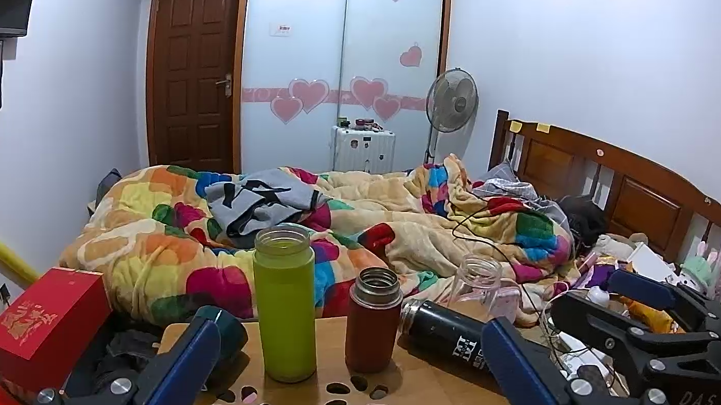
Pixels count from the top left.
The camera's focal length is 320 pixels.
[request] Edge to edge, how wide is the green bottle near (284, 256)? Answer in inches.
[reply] 2.3 inches.
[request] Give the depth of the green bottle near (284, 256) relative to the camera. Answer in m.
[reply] 0.288 metres.
